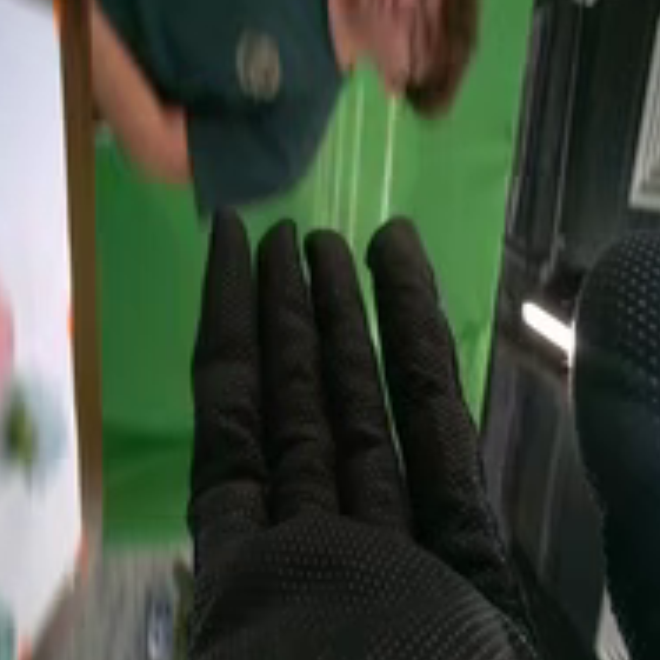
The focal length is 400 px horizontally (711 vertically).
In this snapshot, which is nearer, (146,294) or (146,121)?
(146,121)

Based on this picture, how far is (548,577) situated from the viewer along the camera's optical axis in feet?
7.770

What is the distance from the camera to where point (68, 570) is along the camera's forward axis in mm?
384

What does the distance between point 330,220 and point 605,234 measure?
5.473 feet

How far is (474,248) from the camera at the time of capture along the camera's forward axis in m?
1.450

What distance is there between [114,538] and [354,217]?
3.446 ft

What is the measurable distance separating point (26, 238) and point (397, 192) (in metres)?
1.215

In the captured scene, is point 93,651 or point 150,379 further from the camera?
point 93,651

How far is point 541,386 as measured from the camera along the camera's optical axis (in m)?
2.473

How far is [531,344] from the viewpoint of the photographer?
2558mm

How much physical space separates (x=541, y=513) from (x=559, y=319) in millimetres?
691

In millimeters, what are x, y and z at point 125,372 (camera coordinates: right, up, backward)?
(-693, -81, -1359)

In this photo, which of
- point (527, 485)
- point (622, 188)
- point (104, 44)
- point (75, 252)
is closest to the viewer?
point (75, 252)

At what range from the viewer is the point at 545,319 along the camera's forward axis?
94.15 inches

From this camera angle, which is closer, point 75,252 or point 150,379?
point 75,252

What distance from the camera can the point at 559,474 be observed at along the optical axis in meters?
2.319

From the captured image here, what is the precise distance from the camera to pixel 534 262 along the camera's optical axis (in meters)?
2.597

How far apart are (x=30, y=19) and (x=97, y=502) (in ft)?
0.904

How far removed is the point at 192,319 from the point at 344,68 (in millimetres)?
777

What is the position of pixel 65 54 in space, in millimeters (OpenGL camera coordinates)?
(-230, 135, -352)

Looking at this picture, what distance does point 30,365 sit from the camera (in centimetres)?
31.6

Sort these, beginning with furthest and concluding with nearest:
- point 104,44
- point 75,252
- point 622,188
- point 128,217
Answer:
point 622,188
point 128,217
point 104,44
point 75,252

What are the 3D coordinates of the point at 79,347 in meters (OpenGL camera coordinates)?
(-0.245, -0.010, -0.392)
